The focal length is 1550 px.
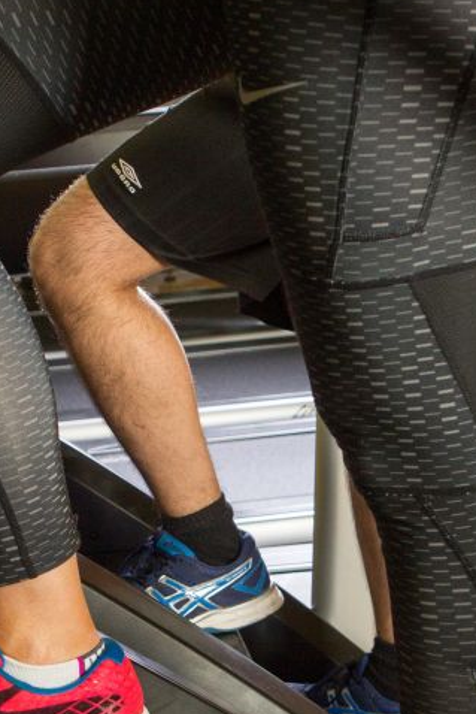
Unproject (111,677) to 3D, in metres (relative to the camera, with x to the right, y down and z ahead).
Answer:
(-0.10, 0.24, 1.16)

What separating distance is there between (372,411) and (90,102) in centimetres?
30

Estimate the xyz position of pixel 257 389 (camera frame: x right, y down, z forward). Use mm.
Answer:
(52, 89, 4287)

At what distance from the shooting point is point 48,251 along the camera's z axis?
1786 mm

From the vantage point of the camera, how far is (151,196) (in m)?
1.68

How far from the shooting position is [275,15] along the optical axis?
85cm

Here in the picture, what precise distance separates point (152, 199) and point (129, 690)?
0.66 metres

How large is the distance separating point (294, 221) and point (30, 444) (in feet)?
0.98

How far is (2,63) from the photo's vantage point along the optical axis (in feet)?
3.35

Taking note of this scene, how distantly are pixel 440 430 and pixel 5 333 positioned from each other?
33 cm

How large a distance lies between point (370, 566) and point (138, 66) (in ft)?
2.89

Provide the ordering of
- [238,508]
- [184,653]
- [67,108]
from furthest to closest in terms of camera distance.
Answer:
[238,508], [184,653], [67,108]

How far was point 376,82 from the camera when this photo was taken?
0.84 m

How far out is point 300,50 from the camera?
2.78 ft

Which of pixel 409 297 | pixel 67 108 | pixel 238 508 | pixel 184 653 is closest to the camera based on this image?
pixel 409 297

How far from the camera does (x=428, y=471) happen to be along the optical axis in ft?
3.04

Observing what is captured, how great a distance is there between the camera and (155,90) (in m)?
1.07

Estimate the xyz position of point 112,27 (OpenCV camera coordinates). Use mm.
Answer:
(-82, -214, 1027)

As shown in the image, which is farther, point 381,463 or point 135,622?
point 135,622

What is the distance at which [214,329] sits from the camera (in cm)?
509

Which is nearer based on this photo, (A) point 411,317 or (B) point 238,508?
(A) point 411,317

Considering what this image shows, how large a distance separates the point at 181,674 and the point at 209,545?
1.51 ft
